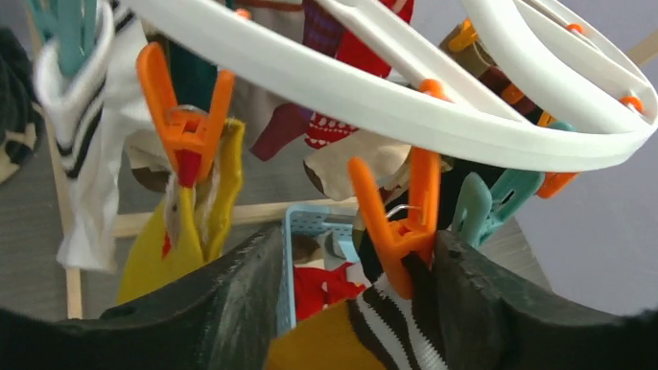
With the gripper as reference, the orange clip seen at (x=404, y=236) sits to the right.
